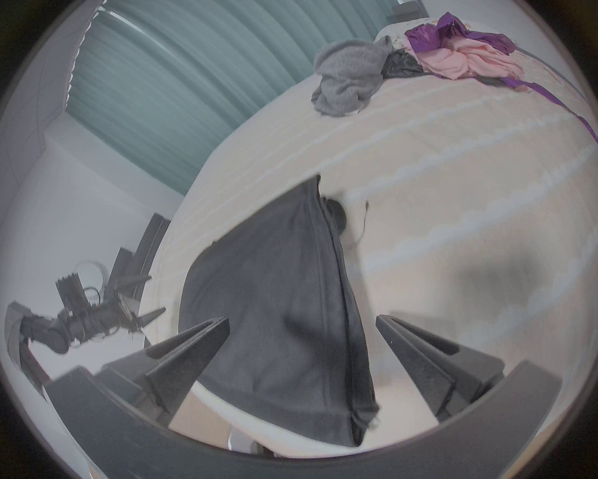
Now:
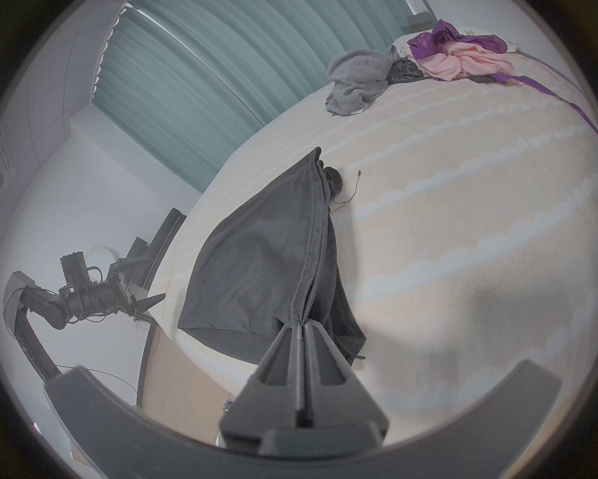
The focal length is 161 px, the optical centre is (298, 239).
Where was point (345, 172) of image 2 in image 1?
[347, 200]
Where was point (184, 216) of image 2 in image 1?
[167, 222]
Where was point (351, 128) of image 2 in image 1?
[348, 135]
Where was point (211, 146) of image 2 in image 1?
[190, 146]
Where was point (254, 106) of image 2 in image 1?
[233, 101]
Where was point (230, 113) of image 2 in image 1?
[208, 111]
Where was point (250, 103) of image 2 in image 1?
[229, 98]
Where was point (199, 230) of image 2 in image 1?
[183, 248]
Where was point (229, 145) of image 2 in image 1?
[209, 144]
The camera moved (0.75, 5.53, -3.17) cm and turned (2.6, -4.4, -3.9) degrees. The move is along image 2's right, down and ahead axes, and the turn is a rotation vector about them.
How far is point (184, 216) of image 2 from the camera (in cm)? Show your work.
Same point in image 1: (167, 222)
Lens distortion: too large to triangulate
Depth ≈ 208.2 cm
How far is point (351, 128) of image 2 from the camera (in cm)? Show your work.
Same point in image 1: (348, 135)
Lens distortion: too large to triangulate
Depth ≈ 24.6 cm
